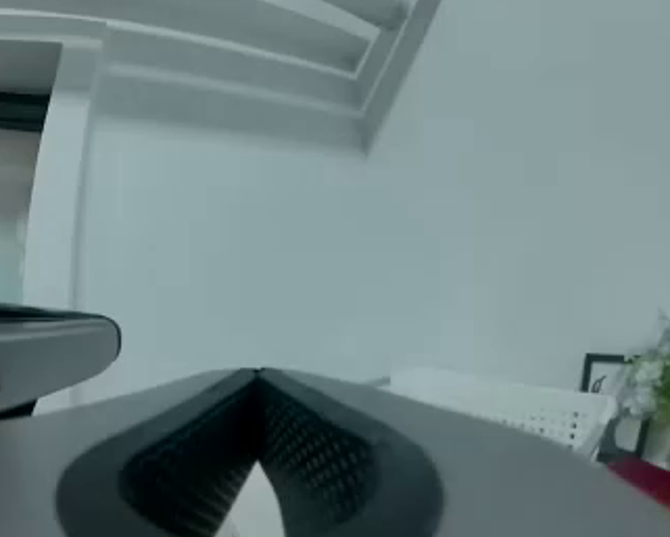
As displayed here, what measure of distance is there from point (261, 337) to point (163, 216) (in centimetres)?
38.4

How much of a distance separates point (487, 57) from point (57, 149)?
1.029 m

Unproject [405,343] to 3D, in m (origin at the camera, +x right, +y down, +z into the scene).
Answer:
(0.212, 0.223, 0.961)

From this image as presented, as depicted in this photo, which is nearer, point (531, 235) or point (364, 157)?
point (531, 235)

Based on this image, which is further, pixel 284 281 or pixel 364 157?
pixel 364 157

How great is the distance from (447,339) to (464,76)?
679mm

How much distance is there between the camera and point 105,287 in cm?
55.5

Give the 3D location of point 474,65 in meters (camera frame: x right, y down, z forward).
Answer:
(0.379, -0.490, 0.695)

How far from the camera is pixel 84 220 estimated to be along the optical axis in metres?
0.525

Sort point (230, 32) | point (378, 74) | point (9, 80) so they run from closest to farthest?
1. point (9, 80)
2. point (230, 32)
3. point (378, 74)

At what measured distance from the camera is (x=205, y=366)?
690 mm

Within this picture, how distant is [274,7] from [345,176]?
1.849 feet

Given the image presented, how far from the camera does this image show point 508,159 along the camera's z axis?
26.72 inches

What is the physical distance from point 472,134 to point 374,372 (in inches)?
29.24

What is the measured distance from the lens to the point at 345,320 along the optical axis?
0.954 metres

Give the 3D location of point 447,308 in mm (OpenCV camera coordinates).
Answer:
(296, 107, 847)

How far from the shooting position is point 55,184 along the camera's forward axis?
0.465 meters

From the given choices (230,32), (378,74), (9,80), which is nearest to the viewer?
(9,80)

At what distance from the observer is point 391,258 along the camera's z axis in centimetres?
99.3

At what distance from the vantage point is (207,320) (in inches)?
27.43

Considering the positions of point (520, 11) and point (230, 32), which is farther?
point (230, 32)

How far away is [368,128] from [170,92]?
2.146 ft

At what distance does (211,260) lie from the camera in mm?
705
